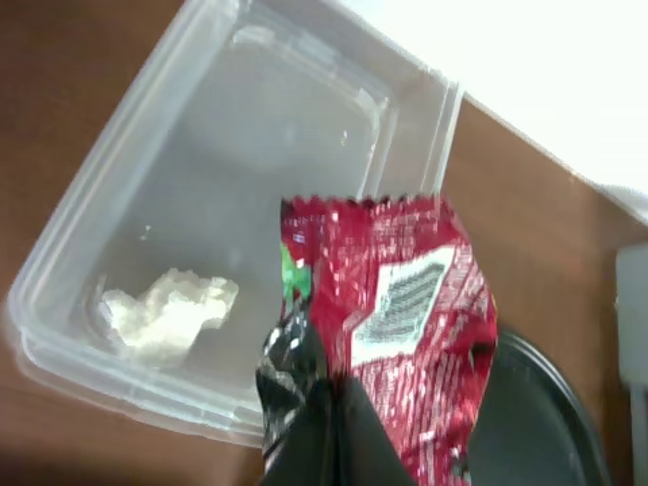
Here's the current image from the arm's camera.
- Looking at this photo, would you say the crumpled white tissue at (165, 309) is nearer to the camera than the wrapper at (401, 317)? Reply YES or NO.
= NO
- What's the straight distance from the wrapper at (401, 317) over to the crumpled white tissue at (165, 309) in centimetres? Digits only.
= 22.5
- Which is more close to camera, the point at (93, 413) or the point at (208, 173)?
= point at (93, 413)
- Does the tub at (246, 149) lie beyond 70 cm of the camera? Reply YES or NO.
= NO
